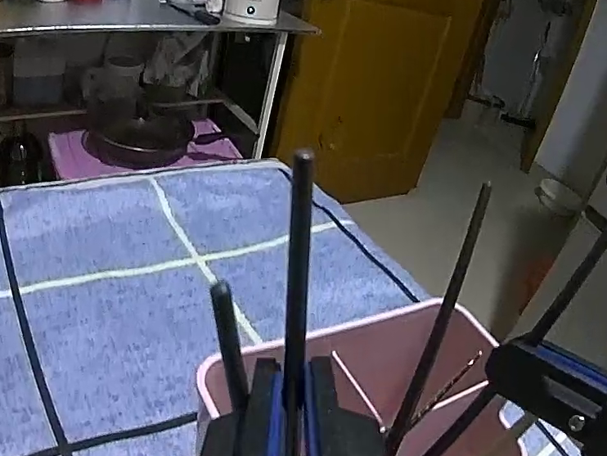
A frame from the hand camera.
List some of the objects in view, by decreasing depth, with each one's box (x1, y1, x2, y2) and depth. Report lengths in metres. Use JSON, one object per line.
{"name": "black frying pan", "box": [84, 115, 227, 169], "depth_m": 1.280}
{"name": "clear plastic container", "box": [13, 37, 65, 107], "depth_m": 1.233}

